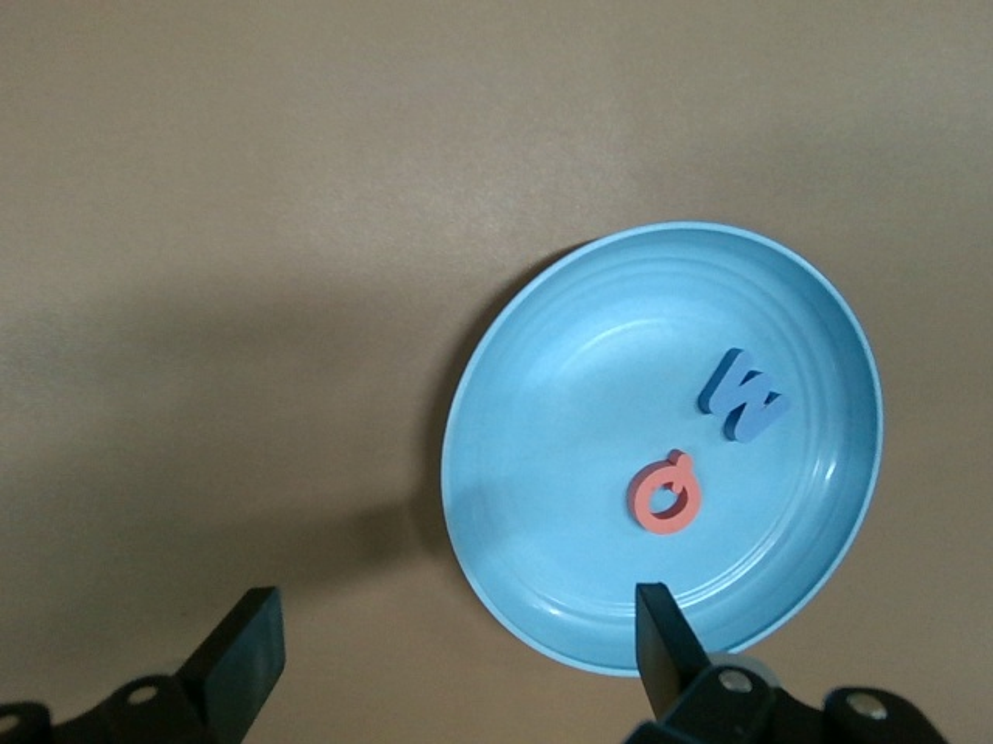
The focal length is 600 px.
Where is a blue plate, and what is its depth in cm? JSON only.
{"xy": [590, 467], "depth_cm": 26.8}
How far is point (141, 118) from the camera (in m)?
0.217
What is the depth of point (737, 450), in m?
0.280
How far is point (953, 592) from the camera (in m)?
0.324
